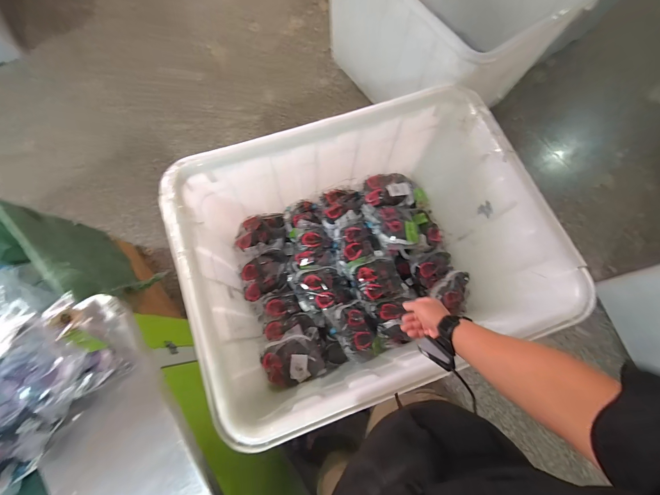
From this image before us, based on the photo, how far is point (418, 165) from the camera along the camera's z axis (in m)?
1.214

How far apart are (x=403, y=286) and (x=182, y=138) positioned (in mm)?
1358

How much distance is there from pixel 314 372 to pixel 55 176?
1.647 m

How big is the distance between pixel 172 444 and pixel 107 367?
20.2 centimetres

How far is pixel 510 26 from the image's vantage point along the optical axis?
4.879 feet

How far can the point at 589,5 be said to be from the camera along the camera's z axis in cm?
107.8

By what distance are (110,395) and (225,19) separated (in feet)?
6.797

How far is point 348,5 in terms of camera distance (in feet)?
4.344

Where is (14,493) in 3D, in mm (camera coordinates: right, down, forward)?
(-588, 460, 561)

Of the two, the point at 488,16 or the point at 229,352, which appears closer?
the point at 229,352

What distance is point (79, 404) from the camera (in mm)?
630

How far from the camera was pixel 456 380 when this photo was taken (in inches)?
50.74

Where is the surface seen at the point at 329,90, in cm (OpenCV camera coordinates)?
(-0.3, -91.6, 175.8)

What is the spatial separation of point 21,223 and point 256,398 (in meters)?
0.808

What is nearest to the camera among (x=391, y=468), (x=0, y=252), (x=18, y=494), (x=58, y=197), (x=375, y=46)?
(x=391, y=468)

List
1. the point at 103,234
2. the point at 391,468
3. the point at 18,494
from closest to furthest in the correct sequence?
the point at 391,468 < the point at 18,494 < the point at 103,234

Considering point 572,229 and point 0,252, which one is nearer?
point 0,252

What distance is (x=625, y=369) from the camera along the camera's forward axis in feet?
0.911

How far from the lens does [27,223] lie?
84.0cm

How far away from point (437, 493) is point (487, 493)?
5.7cm

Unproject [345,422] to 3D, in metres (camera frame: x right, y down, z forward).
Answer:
(0.058, 0.662, 1.151)

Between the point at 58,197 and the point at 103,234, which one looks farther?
the point at 58,197

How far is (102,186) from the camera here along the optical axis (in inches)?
59.85
